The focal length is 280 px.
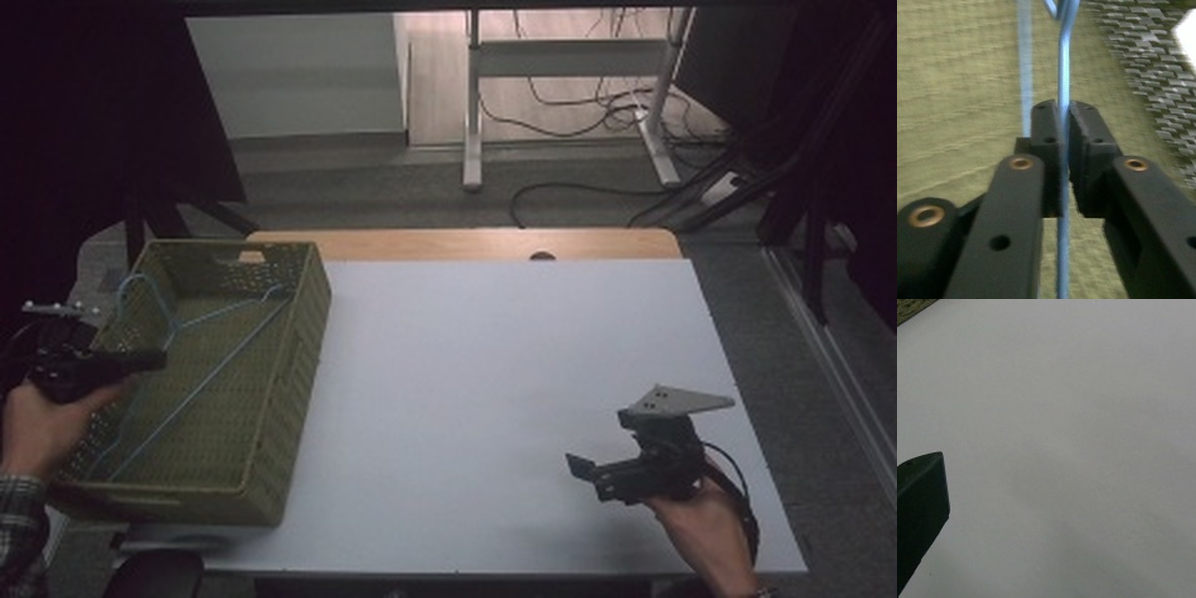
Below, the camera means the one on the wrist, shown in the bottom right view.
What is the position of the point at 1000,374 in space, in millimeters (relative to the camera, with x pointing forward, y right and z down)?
(281, -47, -75)

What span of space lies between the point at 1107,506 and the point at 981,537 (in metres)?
0.09

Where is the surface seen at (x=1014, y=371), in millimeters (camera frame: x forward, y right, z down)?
(279, -32, -77)

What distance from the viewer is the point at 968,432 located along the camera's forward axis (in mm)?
248

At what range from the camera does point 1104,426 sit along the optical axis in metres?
0.23

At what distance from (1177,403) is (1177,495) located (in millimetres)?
82

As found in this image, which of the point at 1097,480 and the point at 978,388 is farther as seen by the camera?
the point at 978,388

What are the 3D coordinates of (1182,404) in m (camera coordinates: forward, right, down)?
(0.222, 0.112, -0.036)

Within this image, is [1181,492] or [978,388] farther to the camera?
[978,388]

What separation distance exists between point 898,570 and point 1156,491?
16.5 cm

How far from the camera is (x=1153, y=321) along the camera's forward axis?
28.3cm

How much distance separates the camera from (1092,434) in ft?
0.73

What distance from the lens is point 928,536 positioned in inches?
3.07

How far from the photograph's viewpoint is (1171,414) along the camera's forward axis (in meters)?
0.22

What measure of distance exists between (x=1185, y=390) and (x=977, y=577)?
0.21 metres

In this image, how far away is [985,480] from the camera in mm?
219

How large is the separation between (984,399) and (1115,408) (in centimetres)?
12.4

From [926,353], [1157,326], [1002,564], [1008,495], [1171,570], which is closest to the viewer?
[1171,570]

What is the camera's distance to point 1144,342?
0.27 metres

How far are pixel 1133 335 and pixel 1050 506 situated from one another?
7.69 inches

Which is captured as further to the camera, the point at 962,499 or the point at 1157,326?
the point at 1157,326

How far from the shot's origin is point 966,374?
0.954 ft

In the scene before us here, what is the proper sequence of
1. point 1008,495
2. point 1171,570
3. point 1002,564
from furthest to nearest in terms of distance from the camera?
point 1008,495 → point 1002,564 → point 1171,570
